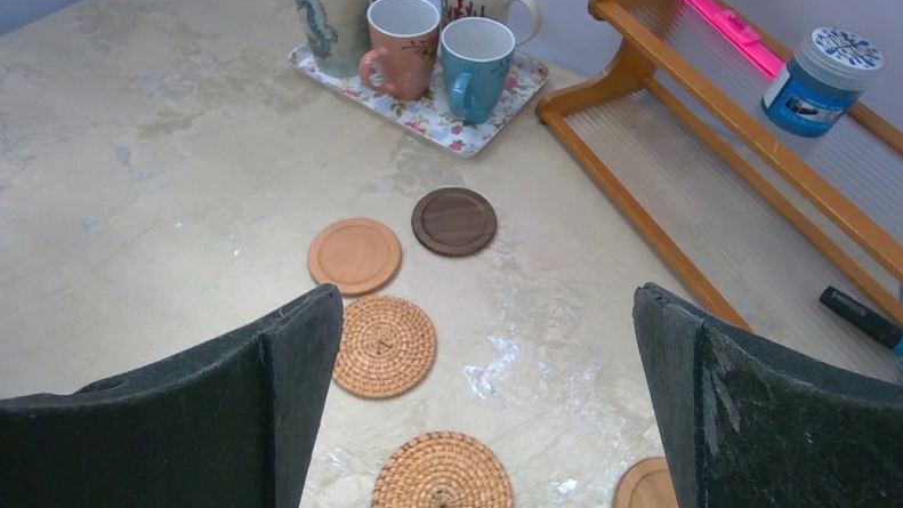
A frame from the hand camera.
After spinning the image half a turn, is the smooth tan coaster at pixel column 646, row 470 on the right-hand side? no
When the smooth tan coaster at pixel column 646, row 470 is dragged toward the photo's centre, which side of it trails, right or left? right
